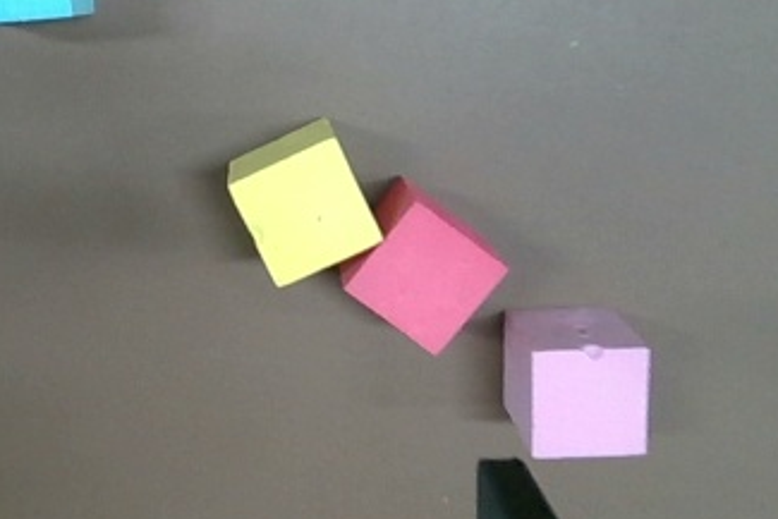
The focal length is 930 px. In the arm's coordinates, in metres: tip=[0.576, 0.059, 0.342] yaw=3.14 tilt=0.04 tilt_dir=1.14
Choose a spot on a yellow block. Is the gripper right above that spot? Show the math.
Yellow block: pixel (298, 197)
Spot straight below the gripper: (251, 161)
Gap right in the image ~ 0.023 m
Gap up in the image ~ -0.015 m
Image right, in the arm's axes = (cos(yaw), sin(yaw)) = (cos(3.14), sin(3.14)) = (-1.000, 0.002)
Image up, in the arm's axes = (-sin(yaw), cos(yaw)) = (-0.002, -1.000)
Move = gap right * image right + gap up * image up = 0.023 * (-1.000, 0.002) + (-0.015) * (-0.002, -1.000) = (-0.023, 0.015) m
Goal = tip + move = (0.576, 0.059) + (-0.023, 0.015) = (0.553, 0.074) m
Length of the move = sqrt((-0.023)**2 + 0.015**2) = 0.027 m
Lined up (within 0.02 m)? 0.027 >= 0.02, so no
